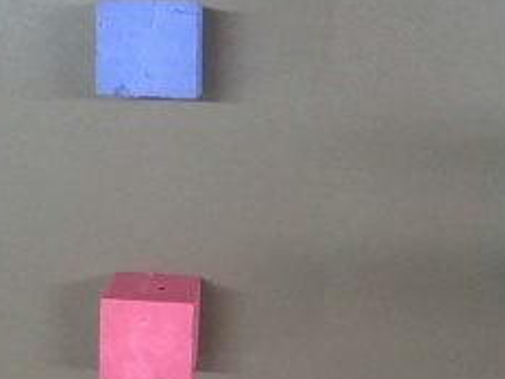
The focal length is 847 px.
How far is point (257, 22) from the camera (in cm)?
56.6
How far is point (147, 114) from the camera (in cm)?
57.5
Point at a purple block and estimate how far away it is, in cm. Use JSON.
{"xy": [147, 50], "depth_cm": 51.2}
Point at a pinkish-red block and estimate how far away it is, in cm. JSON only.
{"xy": [151, 332], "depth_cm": 53.9}
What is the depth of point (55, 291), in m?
0.594
